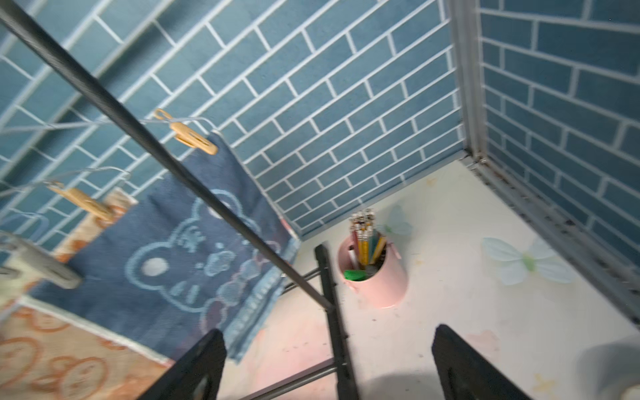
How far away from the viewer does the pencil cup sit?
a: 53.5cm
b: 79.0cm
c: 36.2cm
c
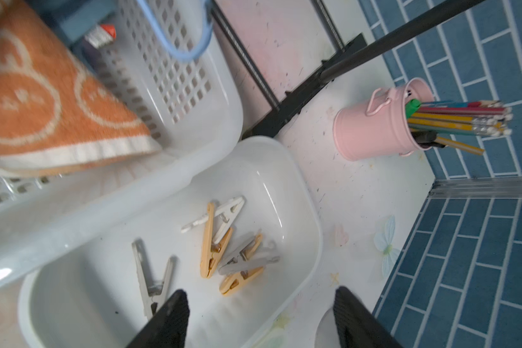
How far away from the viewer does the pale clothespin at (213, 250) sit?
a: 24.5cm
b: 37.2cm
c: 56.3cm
a
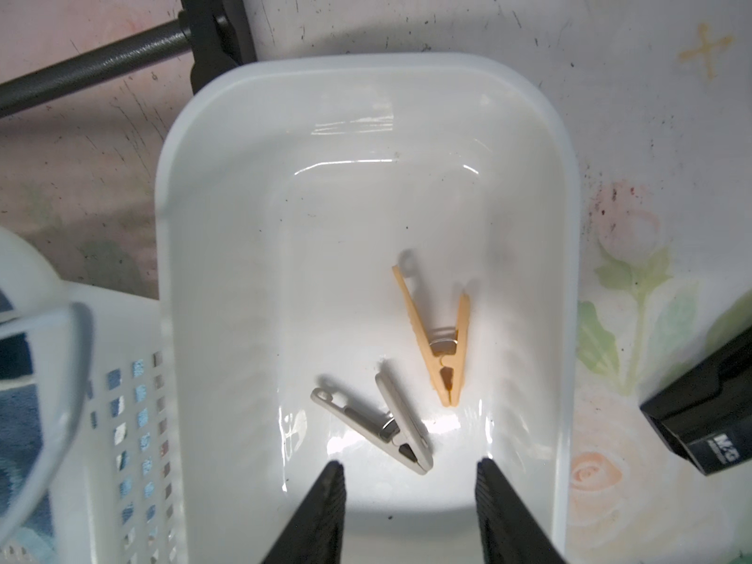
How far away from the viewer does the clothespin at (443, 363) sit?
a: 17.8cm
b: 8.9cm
a
